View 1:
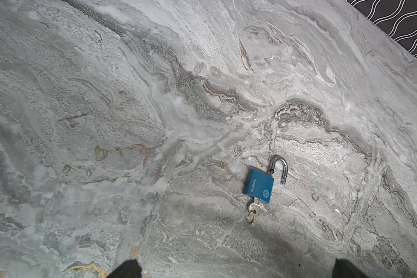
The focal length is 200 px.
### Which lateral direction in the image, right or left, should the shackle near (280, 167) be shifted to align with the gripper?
left

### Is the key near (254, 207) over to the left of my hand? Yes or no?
no

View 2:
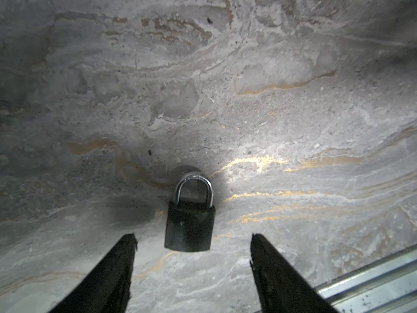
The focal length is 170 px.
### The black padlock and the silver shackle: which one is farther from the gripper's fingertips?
the silver shackle

